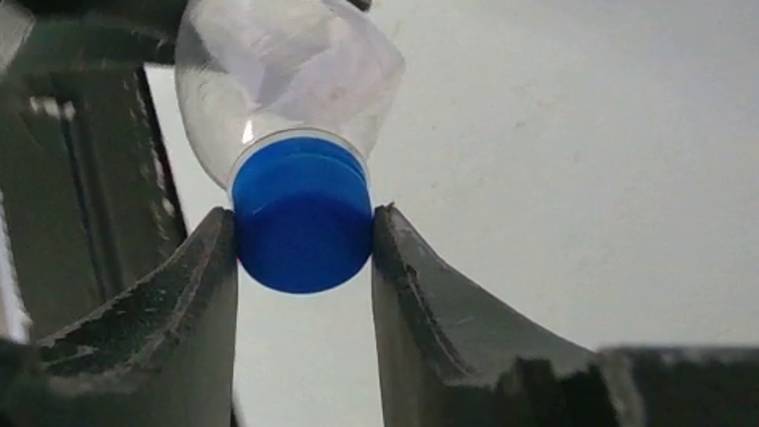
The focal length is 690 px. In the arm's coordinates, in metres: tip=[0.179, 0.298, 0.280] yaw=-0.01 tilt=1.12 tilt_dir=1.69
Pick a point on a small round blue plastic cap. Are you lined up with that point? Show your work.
Small round blue plastic cap: pixel (300, 186)
Where the gripper would land if it went straight down: (305, 218)
Error right in the image ≈ 0.005 m
Error up in the image ≈ 0.004 m
Image right, in the arm's axes = (cos(yaw), sin(yaw)) = (cos(-0.01), sin(-0.01)) = (1.000, -0.010)
Image up, in the arm's axes = (-sin(yaw), cos(yaw)) = (0.010, 1.000)
Move = error right · image right + error up · image up = 0.005 · (1.000, -0.010) + 0.004 · (0.010, 1.000) = (0.005, 0.004) m
Target = tip + move = (0.179, 0.298) + (0.005, 0.004) = (0.184, 0.302) m
Distance to move = √(0.005² + 0.004²) = 0.006 m
Lined up (within 0.02 m)? 0.006 < 0.02, so yes
